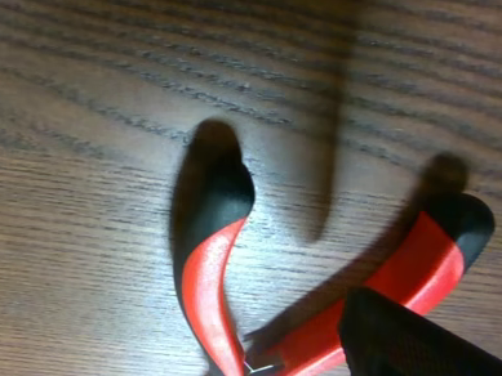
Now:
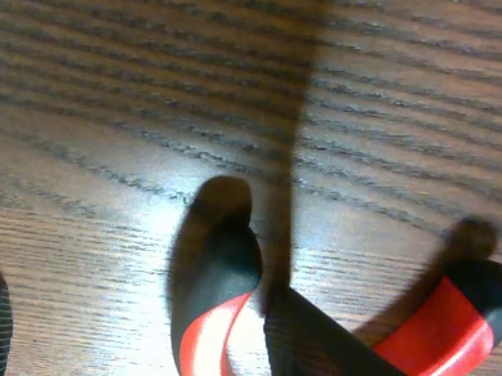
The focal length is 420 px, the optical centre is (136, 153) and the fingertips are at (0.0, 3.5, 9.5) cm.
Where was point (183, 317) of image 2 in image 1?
[184, 250]
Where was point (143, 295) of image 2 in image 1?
[147, 236]
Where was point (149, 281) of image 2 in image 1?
[152, 221]
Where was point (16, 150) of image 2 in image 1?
[32, 93]
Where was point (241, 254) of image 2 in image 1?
[235, 183]
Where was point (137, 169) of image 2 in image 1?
[141, 110]
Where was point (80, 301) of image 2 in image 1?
[90, 243]
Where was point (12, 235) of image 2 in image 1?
[27, 177]
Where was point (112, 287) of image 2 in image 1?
[119, 228]
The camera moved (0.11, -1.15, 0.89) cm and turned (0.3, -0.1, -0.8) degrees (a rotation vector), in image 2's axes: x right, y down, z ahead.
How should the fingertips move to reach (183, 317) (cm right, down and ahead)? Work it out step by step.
In image 1: (184, 250)
Lens distortion: small
Corrected for the turn = (184, 250) rotated by (-0.3, 0.1, 0.8) degrees = (183, 253)
Parallax in y = 253 - 317 = -64 px
Pixels from centre = 253 - 153 = 100 px
Depth = (focal length × move down - pixels from centre × move ahead) / parallax = (420 × (-1.15) - 100 × 0.89) / (-64) = (-483 - 89) / (-64) = -572 / (-64) = 8.9 cm
Right of the camera = (x - centre x) × depth / focal length = (183 - 136) × 8.9 / 420 = 1.0 cm
Down from the camera = (y - centre y) × depth / focal length = (317 - 153) × 8.9 / 420 = 3.5 cm
Offset = (right, down, depth) - fingertips = (1.0, 3.5, 8.9) - (0.0, 3.5, 9.5) = (1.0, 0.0, -0.6) cm
Between the fingers? yes
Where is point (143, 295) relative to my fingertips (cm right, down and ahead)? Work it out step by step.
In image 1: (147, 236)
Lens distortion: small
Corrected for the turn = (147, 236) rotated by (-0.3, 0.1, 0.8) degrees = (147, 238)
Parallax in y = 238 - 295 = -57 px
Pixels from centre = 238 - 153 = 85 px
Depth = (focal length × move down - pixels from centre × move ahead) / parallax = (420 × (-1.15) - 85 × 0.89) / (-57) = (-483 - 75.65) / (-57) = -558.65 / (-57) = 9.8 cm
Right of the camera = (x - centre x) × depth / focal length = (143 - 136) × 9.8 / 420 = 0.2 cm
Down from the camera = (y - centre y) × depth / focal length = (295 - 153) × 9.8 / 420 = 3.3 cm
Offset = (right, down, depth) - fingertips = (0.2, 3.3, 9.8) - (0.0, 3.5, 9.5) = (0.2, -0.2, 0.3) cm
Between the fingers? yes
